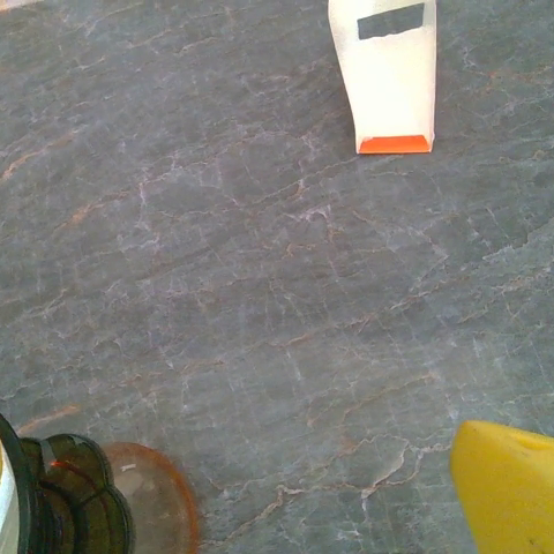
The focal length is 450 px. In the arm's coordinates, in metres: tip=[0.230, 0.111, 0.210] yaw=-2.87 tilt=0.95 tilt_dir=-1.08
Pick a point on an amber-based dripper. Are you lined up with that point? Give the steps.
Amber-based dripper: at (75, 503)
Going straight down, the gripper lands at: (322, 478)
Error right in the image ~ -0.102 m
Error up in the image ~ -0.013 m
Image right, in the arm's axes = (cos(yaw), sin(yaw)) = (cos(-2.87), sin(-2.87)) = (-0.963, -0.268)
Image up, in the arm's axes = (-sin(yaw), cos(yaw)) = (0.268, -0.963)
Move = error right * image right + error up * image up = -0.102 * (-0.963, -0.268) + (-0.013) * (0.268, -0.963) = (0.095, 0.040) m
Target = tip + move = (0.230, 0.111) + (0.095, 0.040) = (0.325, 0.151) m
Length of the move = sqrt(0.095**2 + 0.040**2) = 0.103 m
Lined up (within 0.02 m)? 0.103 >= 0.02, so no
